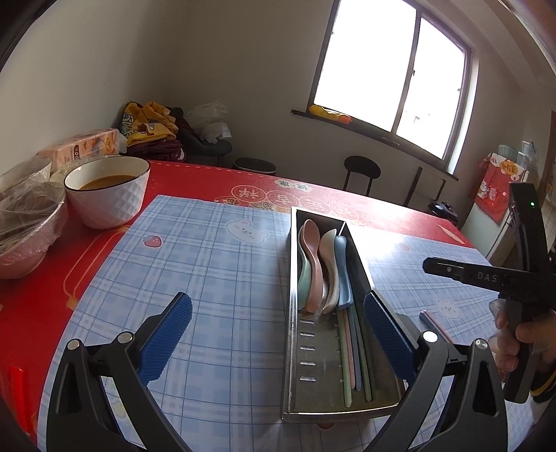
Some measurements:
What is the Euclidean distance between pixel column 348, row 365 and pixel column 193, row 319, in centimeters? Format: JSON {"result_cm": 14.9}
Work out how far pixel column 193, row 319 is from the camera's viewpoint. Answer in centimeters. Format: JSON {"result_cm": 17.6}
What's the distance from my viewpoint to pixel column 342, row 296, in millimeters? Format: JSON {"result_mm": 217}
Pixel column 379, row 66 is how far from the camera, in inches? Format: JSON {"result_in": 40.7}
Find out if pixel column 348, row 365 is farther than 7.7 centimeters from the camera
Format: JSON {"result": true}
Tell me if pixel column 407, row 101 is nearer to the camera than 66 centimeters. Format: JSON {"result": false}
